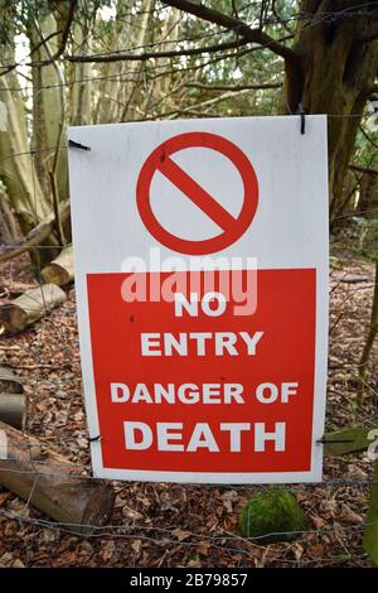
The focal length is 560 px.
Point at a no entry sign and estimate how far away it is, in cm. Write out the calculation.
Position in the image: (203, 298)
Edge pixels: (195, 121), (208, 480)
Span in pixels = √((208 − 195)² + (480 − 121)²) = 359 px
Real span ≈ 66.1 cm
Depth = focal length × real span / span in pixels = 560 × 66.1 / 359 = 103.1 cm
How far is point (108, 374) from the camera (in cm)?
107.1
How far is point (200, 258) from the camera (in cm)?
101.5
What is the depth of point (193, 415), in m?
1.074
